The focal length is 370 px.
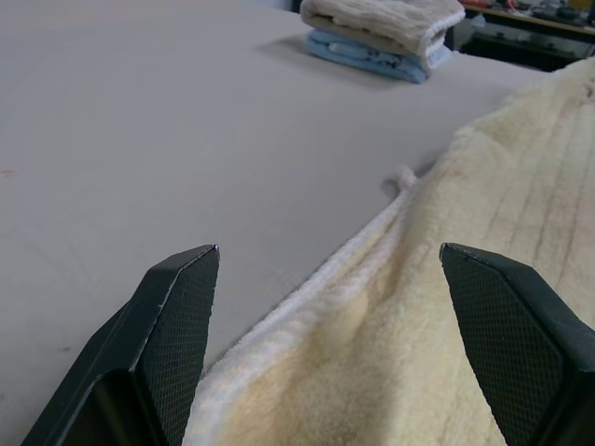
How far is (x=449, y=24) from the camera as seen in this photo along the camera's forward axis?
16.66 inches

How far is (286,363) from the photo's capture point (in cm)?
12.3

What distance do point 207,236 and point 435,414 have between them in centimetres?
12.5

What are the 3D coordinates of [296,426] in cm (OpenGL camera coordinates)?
(0.0, -6.0, -10.8)

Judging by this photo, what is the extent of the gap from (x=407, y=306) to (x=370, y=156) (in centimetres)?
15.4

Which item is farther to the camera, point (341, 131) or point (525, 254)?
point (341, 131)

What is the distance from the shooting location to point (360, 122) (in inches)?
13.08

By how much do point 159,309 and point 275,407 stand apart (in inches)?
2.53

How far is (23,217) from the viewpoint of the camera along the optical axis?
0.594ft

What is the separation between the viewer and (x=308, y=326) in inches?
5.26

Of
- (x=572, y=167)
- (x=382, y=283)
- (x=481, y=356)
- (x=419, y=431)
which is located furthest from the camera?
(x=572, y=167)

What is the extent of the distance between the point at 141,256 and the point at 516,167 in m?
0.265

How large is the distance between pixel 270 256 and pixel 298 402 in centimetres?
7.7

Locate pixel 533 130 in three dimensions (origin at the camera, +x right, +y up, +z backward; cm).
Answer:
(21.1, 8.3, -33.0)

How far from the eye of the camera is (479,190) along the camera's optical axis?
0.238 meters

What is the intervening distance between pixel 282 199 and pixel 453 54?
1.831 ft

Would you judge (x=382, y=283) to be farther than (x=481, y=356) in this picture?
Yes

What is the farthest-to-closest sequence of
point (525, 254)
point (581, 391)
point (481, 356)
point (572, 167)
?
point (572, 167) > point (525, 254) > point (481, 356) > point (581, 391)

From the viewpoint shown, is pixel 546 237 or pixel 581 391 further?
pixel 546 237

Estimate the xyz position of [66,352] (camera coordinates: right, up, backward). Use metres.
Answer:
(-0.081, -0.045, -0.128)

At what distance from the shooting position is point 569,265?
20.0 centimetres

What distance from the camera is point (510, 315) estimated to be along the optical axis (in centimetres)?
7.2

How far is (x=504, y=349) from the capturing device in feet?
0.243
